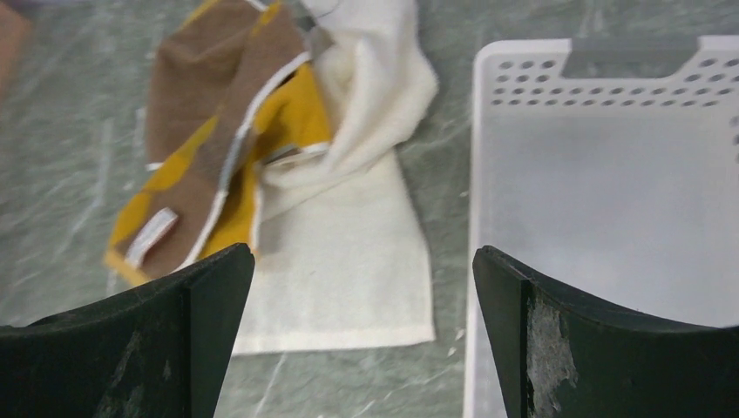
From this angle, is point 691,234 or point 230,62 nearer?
point 691,234

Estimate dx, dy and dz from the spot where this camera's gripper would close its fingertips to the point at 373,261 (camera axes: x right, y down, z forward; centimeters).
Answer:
(0.3, 2.8, 17.5)

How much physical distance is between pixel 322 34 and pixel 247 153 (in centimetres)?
13.7

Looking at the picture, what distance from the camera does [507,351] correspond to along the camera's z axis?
0.360ft

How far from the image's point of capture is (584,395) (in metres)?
0.070

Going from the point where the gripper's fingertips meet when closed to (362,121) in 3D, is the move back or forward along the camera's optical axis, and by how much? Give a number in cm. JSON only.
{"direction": "forward", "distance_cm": 13.5}

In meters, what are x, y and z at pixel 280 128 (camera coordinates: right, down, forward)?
(-0.075, -0.062, 0.296)

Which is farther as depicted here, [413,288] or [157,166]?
[157,166]

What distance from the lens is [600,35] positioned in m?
0.348

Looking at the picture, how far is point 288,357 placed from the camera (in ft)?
1.032

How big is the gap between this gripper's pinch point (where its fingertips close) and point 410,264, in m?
0.176

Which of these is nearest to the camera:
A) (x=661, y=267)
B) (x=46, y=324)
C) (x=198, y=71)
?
(x=46, y=324)

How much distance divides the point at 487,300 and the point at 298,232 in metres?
0.239

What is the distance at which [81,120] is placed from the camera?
0.415 m

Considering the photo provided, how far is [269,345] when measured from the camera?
1.041 ft

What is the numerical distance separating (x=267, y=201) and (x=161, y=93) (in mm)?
165

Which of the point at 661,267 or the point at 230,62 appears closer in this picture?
the point at 661,267

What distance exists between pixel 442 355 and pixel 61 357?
0.900 feet

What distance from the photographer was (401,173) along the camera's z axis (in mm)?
341

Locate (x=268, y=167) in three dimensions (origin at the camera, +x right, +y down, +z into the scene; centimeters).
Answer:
(-9.2, -3.4, 32.3)

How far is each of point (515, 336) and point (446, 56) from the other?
32.2 cm

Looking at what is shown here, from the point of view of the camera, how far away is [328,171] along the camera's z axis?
0.968ft

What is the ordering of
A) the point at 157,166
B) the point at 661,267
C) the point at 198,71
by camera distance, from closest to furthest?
the point at 661,267 < the point at 157,166 < the point at 198,71

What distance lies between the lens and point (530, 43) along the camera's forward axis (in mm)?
266

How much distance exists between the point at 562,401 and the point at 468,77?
32.7 centimetres

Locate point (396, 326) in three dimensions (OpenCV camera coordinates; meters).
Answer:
(0.016, 0.097, 0.307)

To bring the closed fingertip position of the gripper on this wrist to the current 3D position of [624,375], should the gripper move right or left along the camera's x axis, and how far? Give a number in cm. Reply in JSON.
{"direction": "right", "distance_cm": 4.4}
